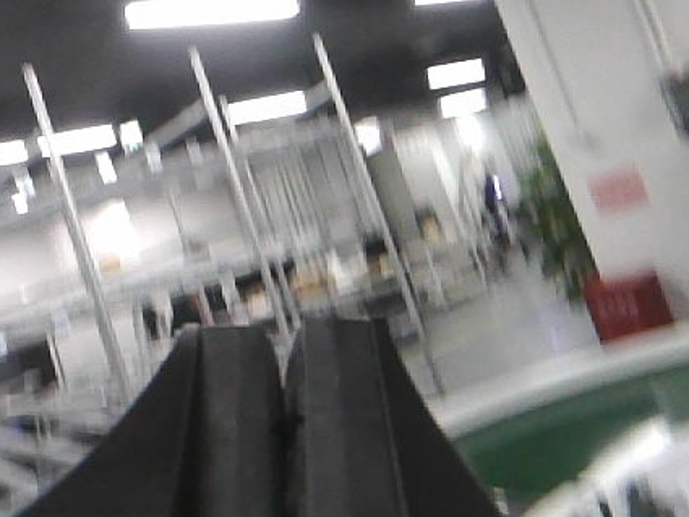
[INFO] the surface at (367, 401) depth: 9.4cm
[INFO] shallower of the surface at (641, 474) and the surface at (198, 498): The surface at (198, 498)
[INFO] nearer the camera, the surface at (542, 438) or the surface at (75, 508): The surface at (75, 508)
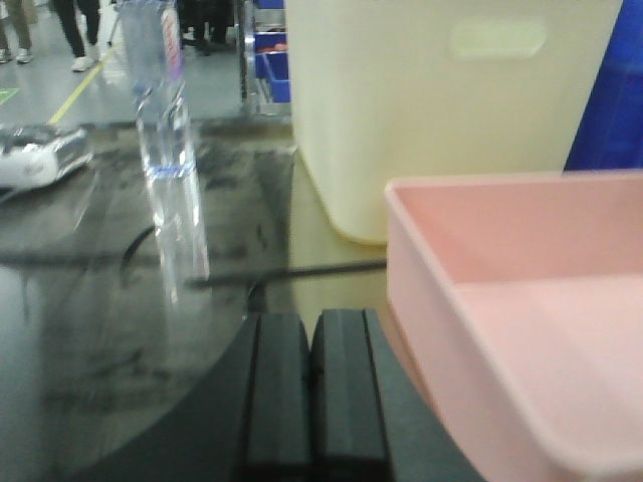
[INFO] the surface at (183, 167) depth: 60.0cm
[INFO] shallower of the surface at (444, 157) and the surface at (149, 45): The surface at (444, 157)
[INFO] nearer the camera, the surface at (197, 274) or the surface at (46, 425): The surface at (46, 425)
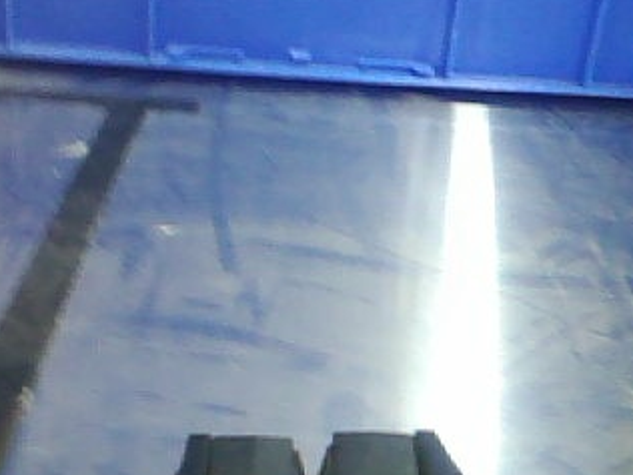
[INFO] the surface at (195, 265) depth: 31.6cm
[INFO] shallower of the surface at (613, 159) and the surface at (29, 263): The surface at (29, 263)
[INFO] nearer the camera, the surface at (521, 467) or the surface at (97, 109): The surface at (521, 467)
